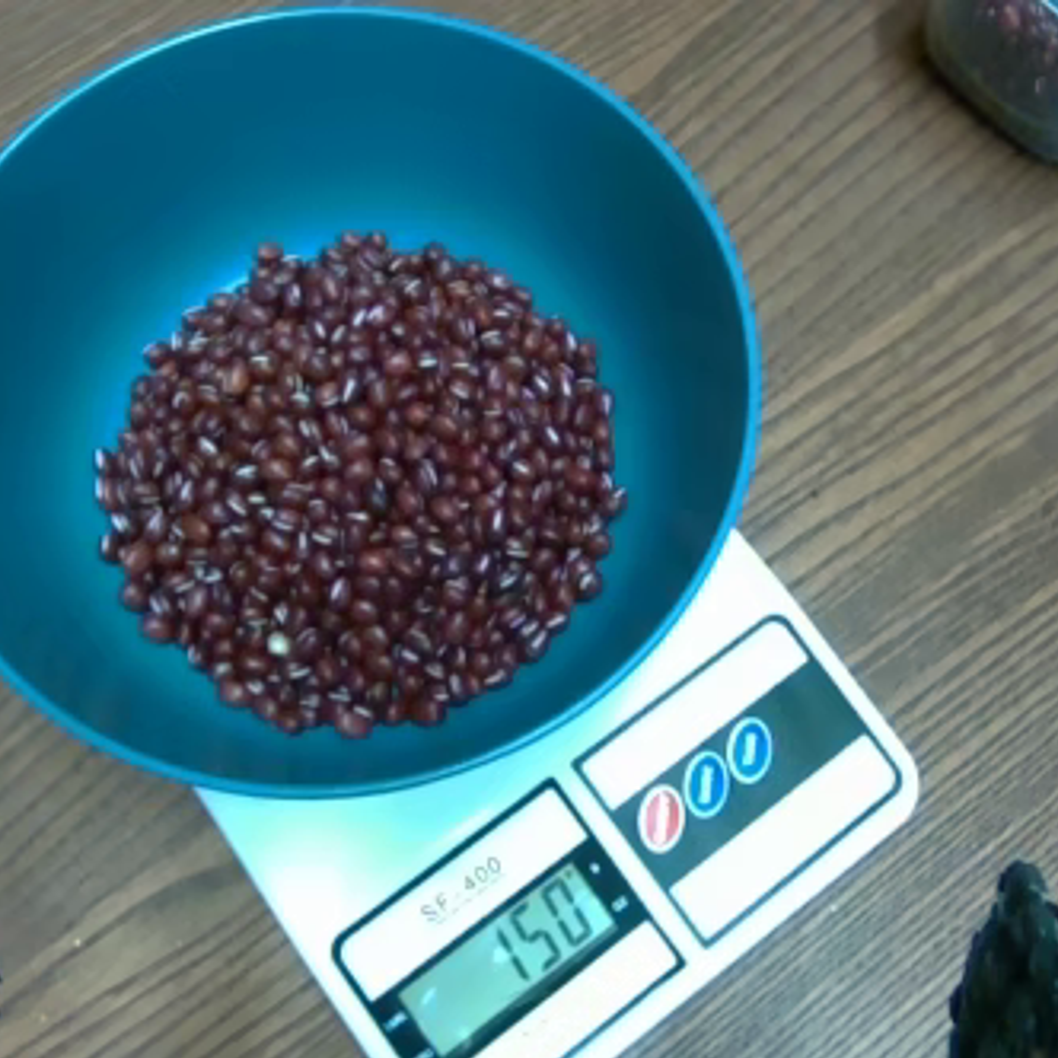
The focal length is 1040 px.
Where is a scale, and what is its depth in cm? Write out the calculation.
Location: (511, 903)
Edges: (322, 989), (831, 650)
Size in the image = sqrt((831 - 322)**2 + (989 - 650)**2) = 612 px
Actual size ~ 15.4 cm
Depth = focal length * actual size / size in the image = 1040 * 15.4 / 612 = 26.2 cm
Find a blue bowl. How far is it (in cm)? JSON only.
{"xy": [291, 129], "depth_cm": 24.5}
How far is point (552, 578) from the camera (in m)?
0.245
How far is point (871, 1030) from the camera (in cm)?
26.3
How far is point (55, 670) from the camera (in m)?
0.201
